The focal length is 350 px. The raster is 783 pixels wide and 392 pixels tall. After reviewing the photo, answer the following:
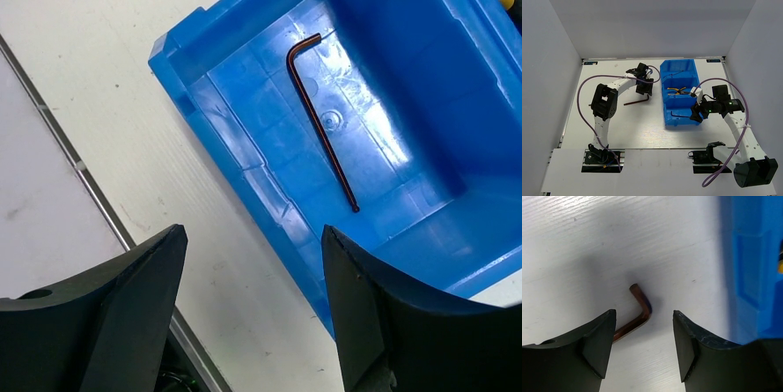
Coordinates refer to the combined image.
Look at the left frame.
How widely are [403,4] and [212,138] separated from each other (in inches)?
5.37

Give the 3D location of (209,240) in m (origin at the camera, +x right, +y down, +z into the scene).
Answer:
(-0.046, 0.040, 0.311)

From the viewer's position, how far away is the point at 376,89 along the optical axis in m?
0.275

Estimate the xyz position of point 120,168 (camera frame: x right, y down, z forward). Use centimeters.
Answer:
(-12.8, -2.5, 31.5)

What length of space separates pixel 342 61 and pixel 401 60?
0.049 m

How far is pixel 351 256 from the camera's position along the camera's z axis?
0.106 metres

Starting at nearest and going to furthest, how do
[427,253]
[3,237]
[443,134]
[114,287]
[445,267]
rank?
1. [114,287]
2. [445,267]
3. [427,253]
4. [443,134]
5. [3,237]

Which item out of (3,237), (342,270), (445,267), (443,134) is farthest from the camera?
(3,237)

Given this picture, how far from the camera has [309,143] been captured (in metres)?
0.287

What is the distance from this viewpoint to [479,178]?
0.245 metres

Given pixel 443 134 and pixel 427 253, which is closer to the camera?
pixel 427 253

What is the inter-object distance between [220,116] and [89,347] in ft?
0.729

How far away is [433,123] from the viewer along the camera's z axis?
0.855 ft

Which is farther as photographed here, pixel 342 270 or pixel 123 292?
pixel 342 270

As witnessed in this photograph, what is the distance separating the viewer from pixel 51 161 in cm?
32.0

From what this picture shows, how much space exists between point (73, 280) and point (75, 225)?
268mm

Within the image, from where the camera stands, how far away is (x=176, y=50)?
235 mm

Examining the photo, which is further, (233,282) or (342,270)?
(233,282)

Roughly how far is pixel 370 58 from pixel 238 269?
0.688 feet

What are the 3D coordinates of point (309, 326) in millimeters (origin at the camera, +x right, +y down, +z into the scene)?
(44, 117, 308)

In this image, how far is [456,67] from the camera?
0.188 meters

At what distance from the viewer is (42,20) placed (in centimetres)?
30.9

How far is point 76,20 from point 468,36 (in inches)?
12.21
